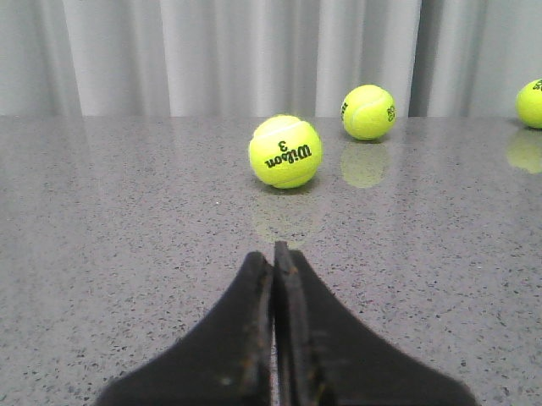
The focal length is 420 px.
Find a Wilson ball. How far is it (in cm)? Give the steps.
Pixel: (284, 147)
Opposite edges: (252, 139), (319, 165)
Size in pixels = √((319 - 252)² + (165 - 139)²) = 72 px
Real size ≈ 6.4 cm
Depth = focal length · real size / size in pixels = 420 · 6.4 / 72 = 37.3 cm
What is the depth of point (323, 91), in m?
0.63
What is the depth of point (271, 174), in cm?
36.4
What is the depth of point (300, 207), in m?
0.35
